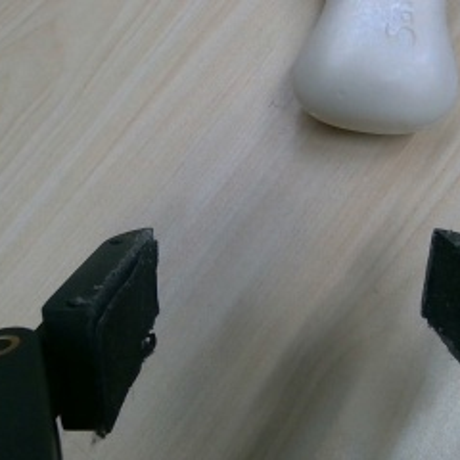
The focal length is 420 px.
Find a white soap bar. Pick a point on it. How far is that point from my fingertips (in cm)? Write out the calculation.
Where the fingertips would meet: pixel (292, 254), depth ≈ 11.2 cm
White soap bar: pixel (374, 71), depth ≈ 12.1 cm
Ahead = object depth − fingertip depth = 12.1 − 11.2 = 0.9 cm
Right of the fingertips ≈ 2.5 cm
Down from the fingertips ≈ -5.3 cm
Straight-line distance = √(ahead² + right² + down²) = √(0.9² + 2.5² + (-5.3)²) = 5.9 cm
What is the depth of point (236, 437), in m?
0.126
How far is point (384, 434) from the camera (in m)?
0.122
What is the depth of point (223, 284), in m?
0.139
